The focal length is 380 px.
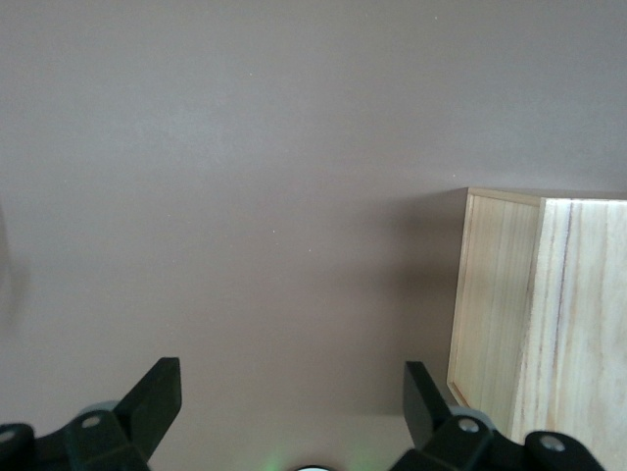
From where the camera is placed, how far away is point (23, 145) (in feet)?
1.966

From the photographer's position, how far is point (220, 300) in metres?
0.645

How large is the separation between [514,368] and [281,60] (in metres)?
0.531

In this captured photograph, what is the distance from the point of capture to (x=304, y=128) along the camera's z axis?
594 millimetres

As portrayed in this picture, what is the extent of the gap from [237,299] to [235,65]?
0.374 meters

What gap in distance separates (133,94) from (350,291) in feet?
1.529

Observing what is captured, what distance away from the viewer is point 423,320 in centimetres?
64.9

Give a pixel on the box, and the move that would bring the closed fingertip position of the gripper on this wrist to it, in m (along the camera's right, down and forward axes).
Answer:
(548, 324), offset (0.272, 0.033, 0.261)

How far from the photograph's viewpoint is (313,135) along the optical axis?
0.596 m

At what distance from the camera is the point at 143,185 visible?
0.611 m

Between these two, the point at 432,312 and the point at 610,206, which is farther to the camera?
the point at 432,312

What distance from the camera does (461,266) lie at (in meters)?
0.628

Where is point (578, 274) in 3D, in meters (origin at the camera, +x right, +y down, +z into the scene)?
(0.289, 0.038, 0.415)

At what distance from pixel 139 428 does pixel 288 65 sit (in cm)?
56.1

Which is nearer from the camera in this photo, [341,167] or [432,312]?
[341,167]

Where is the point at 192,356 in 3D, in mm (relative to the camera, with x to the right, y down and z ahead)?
(-217, 205, 663)

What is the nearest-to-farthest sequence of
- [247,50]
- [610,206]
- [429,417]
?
1. [429,417]
2. [610,206]
3. [247,50]

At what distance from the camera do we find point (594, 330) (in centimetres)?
42.7
